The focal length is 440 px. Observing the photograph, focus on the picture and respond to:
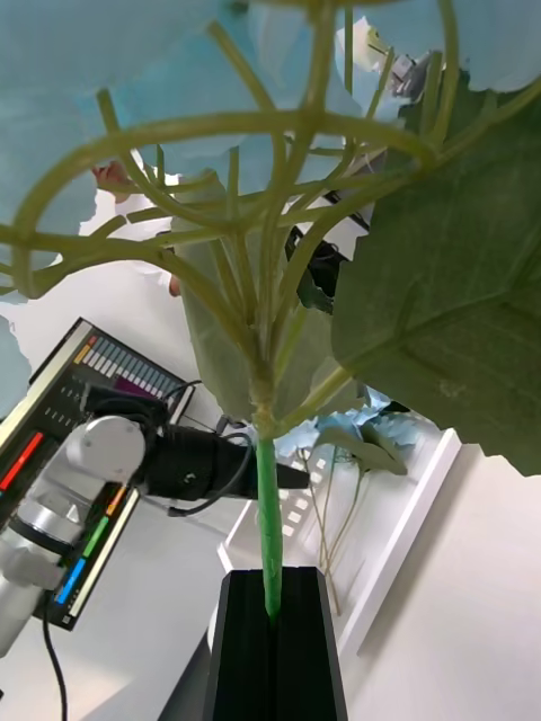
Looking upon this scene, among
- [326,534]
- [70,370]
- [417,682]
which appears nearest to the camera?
[417,682]

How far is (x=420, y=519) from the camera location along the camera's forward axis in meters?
0.521

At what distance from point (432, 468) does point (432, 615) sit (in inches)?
6.17

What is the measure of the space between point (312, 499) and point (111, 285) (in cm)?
164.9

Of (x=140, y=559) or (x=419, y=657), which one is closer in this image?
(x=419, y=657)

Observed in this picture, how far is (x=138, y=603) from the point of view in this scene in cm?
218.3

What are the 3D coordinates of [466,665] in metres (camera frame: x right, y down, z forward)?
(0.189, 0.284, 0.410)

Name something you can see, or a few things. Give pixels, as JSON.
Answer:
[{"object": "pale sky-blue hydrangea-like flower", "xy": [266, 338]}]

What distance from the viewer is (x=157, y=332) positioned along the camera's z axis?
2119 mm

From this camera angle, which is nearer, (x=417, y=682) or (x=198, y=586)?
(x=417, y=682)

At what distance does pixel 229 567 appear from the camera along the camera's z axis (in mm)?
657

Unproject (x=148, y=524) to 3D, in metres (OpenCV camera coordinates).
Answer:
(-0.574, 0.801, 2.176)

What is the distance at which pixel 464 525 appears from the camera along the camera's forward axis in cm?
49.1

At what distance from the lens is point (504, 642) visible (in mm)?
392

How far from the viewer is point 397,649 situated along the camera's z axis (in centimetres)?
48.1

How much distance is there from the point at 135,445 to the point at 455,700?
386 mm

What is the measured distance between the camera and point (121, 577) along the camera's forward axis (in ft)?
7.042

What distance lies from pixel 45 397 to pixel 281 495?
1.397 meters
